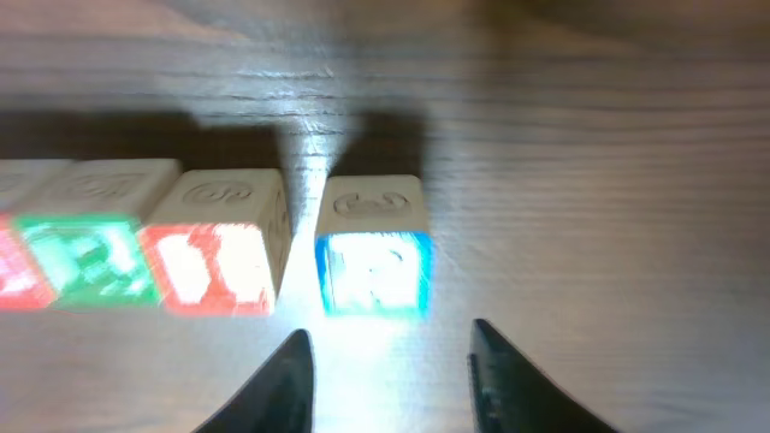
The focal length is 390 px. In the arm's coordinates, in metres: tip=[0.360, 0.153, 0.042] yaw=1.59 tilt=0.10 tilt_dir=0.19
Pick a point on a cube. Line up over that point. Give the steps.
Cube: at (218, 230)
Spot straight below the gripper: (380, 304)
Error right in the image ≈ -0.040 m
Error up in the image ≈ 0.026 m
Image right, in the arm's axes = (cos(yaw), sin(yaw)) = (cos(1.59), sin(1.59)) = (-0.019, 1.000)
Image up, in the arm's axes = (-sin(yaw), cos(yaw)) = (-1.000, -0.019)
Move = error right · image right + error up · image up = -0.040 · (-0.019, 1.000) + 0.026 · (-1.000, -0.019) = (-0.025, -0.040) m
Goal = tip + move = (0.360, 0.153) + (-0.025, -0.040) = (0.335, 0.113) m
Distance to move = √((-0.025)² + (-0.040)²) = 0.047 m
Lined up before the move (within 0.02 m)? 0.047 ≥ 0.02, so no
